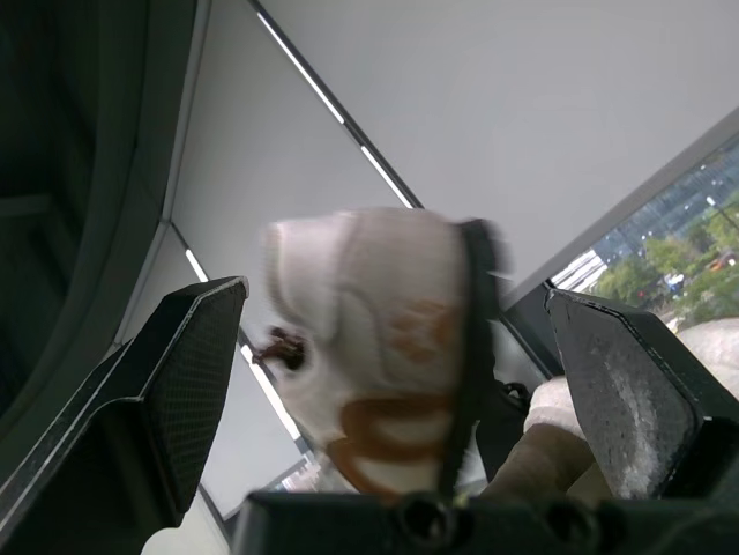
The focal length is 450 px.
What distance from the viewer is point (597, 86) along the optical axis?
81.2cm

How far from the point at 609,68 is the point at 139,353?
943 mm

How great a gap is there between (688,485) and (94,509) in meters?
0.080

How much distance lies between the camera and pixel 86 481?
56mm

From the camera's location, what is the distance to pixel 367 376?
0.379 feet

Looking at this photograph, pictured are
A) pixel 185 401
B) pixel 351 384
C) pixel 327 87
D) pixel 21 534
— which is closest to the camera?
pixel 21 534

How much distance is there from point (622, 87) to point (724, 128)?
0.174 meters

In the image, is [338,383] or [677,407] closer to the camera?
[677,407]

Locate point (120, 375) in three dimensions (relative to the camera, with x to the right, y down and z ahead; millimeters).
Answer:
(-35, 14, 64)

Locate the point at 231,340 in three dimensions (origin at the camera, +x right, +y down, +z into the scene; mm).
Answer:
(-29, 13, 94)

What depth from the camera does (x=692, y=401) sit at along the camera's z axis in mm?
60

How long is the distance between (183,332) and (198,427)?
0.018 metres

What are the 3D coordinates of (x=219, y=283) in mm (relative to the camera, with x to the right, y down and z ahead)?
(-31, 2, 94)

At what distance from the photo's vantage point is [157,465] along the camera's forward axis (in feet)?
0.213

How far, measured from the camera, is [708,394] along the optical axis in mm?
61

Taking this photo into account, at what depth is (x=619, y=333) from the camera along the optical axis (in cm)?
7.5

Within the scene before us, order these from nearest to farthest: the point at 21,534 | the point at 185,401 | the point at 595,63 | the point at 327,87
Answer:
the point at 21,534, the point at 185,401, the point at 595,63, the point at 327,87

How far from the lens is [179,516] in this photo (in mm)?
71

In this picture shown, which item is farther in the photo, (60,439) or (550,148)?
(550,148)

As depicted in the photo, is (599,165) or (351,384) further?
(599,165)

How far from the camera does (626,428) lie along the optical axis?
7.3 cm
